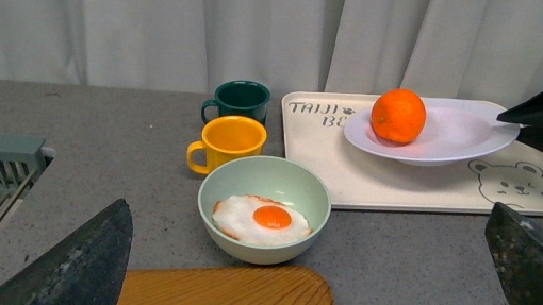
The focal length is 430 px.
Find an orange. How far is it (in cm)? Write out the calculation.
Pixel: (398, 112)
Endpoints: (373, 107), (424, 122)
Size in the image = √((424 - 373)² + (122 - 107)²) = 53 px
True size ≈ 7.0 cm
Distance = focal length × true size / size in the image = 430 × 7.0 / 53 = 56.8 cm
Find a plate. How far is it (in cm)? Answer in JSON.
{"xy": [462, 130], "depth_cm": 61.7}
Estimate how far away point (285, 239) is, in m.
0.42
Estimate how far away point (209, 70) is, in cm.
71.3
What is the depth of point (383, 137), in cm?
58.1
